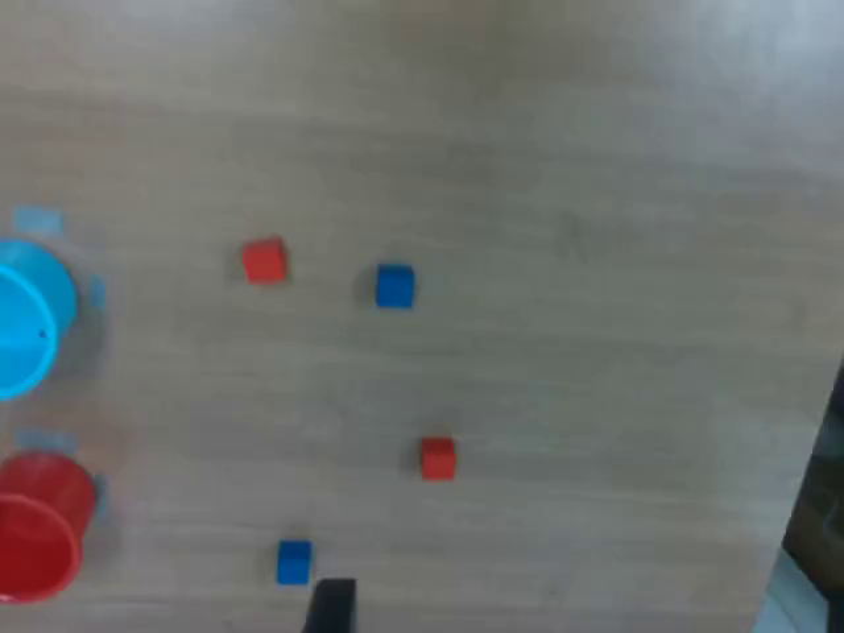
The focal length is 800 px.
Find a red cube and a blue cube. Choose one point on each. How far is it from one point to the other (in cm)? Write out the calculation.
Red cube: pixel (438, 451), depth ~ 63.1 cm
Blue cube: pixel (397, 280), depth ~ 57.2 cm
Gap across the image ~ 13.5 cm
Depth gap = 63.1 - 57.2 = 5.9 cm
Total distance = sqrt(gap across the image**2 + depth gap**2) = sqrt(13.5**2 + 5.9**2) = 14.7 cm
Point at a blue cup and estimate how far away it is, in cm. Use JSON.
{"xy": [36, 284], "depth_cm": 51.3}
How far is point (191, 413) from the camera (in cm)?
62.4
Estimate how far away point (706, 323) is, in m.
0.639
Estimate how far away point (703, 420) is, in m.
0.671
